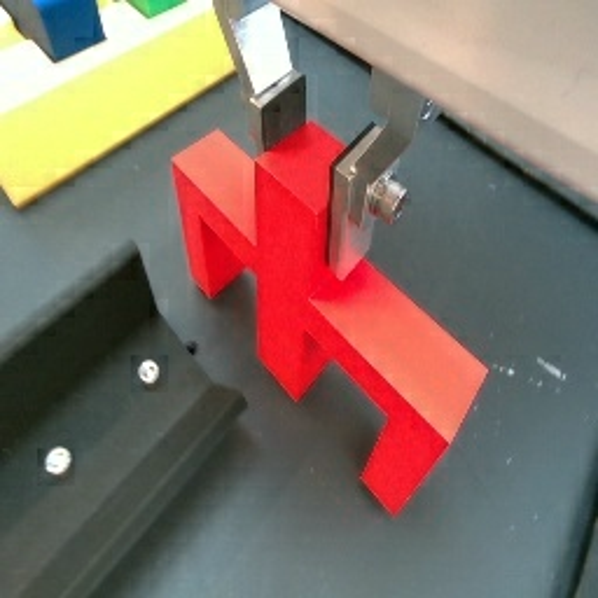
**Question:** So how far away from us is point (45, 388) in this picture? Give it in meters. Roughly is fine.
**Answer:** About 0.18 meters from the camera.

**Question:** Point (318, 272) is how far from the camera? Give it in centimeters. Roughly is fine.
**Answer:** Around 14 centimeters.

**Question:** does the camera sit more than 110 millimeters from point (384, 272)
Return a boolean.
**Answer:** true

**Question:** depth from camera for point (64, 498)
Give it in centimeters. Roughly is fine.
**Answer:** Maybe 17 centimeters.

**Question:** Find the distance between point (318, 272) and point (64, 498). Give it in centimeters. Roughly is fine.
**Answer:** About 14 centimeters, straight-line.

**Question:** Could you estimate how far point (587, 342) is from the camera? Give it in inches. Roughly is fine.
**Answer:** That's 9 inches.

